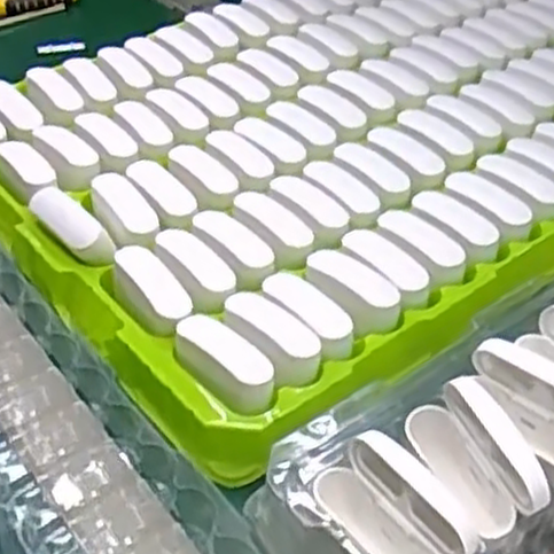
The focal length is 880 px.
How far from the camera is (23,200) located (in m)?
0.567

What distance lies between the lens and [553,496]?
0.376 metres

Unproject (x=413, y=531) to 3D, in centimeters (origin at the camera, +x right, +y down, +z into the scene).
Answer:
(5.6, 10.3, 36.6)

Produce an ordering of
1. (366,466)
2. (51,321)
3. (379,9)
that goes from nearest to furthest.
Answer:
(366,466)
(51,321)
(379,9)

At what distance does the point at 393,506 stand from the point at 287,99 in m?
0.367

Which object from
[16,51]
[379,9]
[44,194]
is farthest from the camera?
[16,51]

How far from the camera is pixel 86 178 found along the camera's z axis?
581mm

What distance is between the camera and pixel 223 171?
591mm

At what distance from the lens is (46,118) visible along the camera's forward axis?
0.636m

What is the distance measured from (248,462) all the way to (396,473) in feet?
0.337

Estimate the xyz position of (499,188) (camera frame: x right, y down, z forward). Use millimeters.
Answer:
(146, -58, 576)

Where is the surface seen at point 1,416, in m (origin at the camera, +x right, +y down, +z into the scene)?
(-0.143, 0.073, 0.466)

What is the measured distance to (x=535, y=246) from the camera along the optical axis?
548 mm

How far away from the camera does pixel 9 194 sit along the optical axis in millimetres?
580

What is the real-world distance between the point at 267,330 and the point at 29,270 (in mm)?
165

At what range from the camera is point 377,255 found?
20.85 inches

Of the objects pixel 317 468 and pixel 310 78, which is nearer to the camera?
pixel 317 468

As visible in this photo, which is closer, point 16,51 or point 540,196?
point 540,196

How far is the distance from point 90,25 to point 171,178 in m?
0.345

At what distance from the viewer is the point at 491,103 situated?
0.648 meters

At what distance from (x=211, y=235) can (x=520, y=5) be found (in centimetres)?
40.7

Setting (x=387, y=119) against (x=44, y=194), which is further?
(x=387, y=119)

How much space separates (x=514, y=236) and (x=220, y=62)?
0.929 feet
